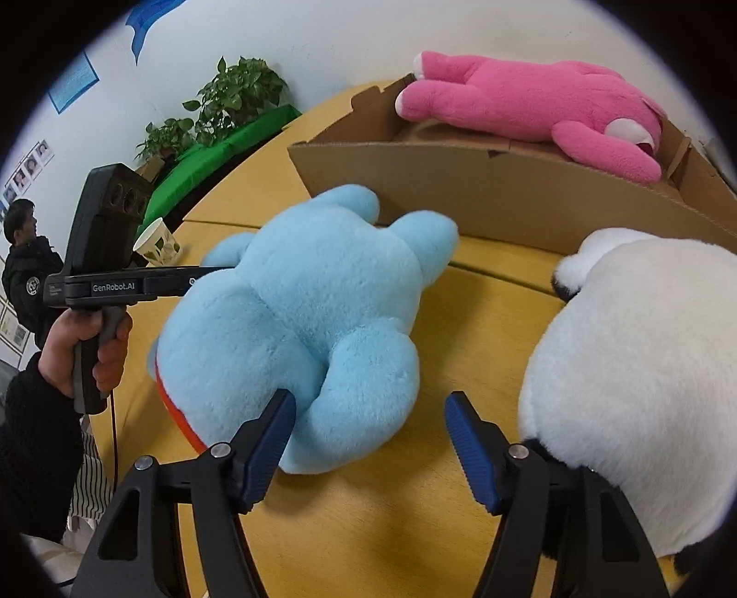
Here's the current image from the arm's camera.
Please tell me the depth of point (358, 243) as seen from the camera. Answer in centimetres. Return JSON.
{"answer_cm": 12.5}
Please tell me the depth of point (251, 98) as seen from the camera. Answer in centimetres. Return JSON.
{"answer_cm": 81.4}
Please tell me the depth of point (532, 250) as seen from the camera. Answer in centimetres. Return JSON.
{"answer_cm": 19.2}
